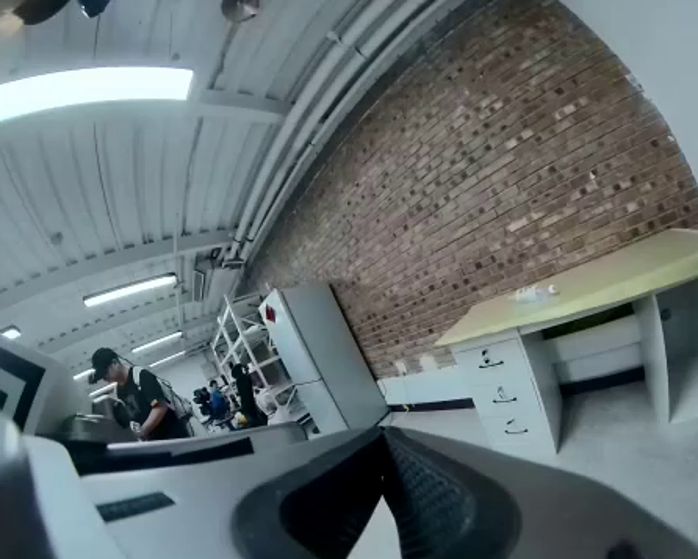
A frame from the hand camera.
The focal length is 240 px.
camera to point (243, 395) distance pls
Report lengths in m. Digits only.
2.51

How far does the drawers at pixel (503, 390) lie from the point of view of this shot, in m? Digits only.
0.83

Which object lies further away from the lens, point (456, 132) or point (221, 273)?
point (221, 273)

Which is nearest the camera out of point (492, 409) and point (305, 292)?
point (492, 409)

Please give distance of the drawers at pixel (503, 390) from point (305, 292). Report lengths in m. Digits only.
1.75

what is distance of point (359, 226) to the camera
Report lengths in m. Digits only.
1.99

